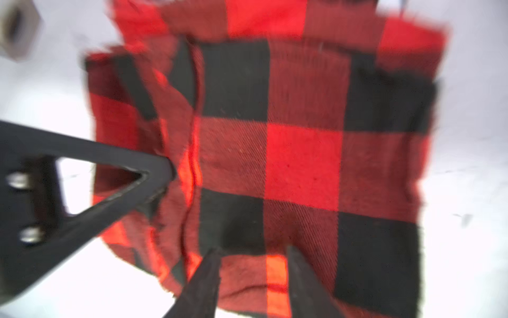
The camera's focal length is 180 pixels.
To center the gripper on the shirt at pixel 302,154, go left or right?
right
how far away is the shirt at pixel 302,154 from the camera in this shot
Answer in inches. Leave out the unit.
3.9
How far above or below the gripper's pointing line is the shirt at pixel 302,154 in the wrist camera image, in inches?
up 1.7
